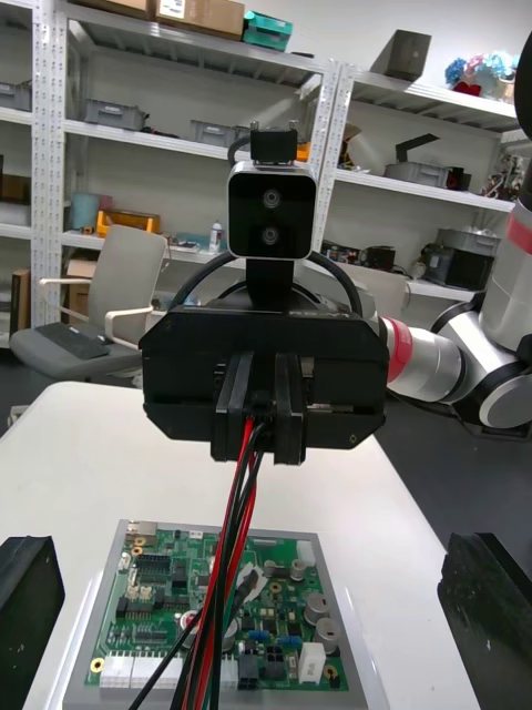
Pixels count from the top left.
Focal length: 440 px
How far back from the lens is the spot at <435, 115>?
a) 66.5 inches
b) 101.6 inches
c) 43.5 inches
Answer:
b)
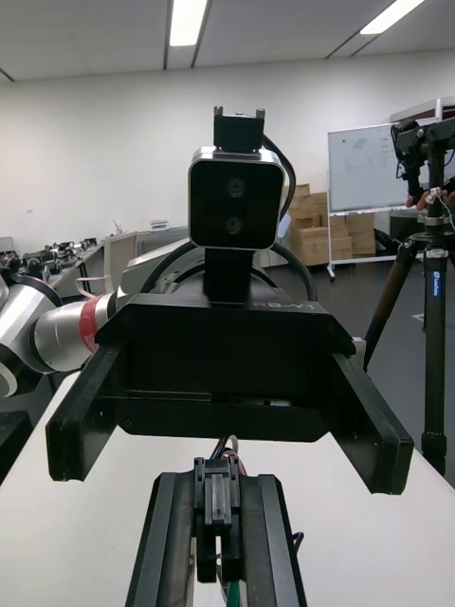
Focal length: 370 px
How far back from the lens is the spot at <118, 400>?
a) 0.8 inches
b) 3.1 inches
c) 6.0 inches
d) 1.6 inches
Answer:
c)
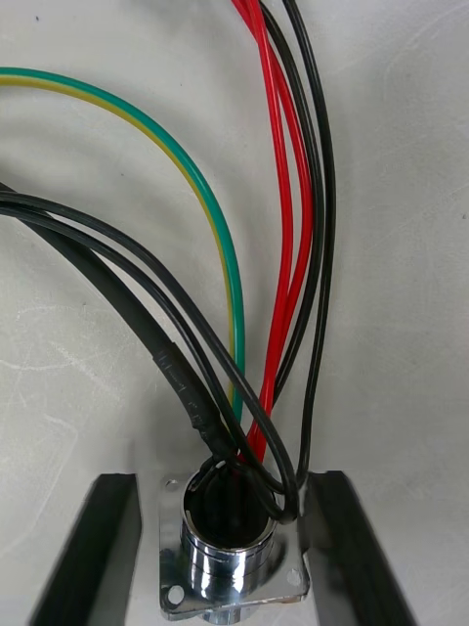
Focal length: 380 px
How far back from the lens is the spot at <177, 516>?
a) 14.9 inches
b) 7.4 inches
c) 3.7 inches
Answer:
c)
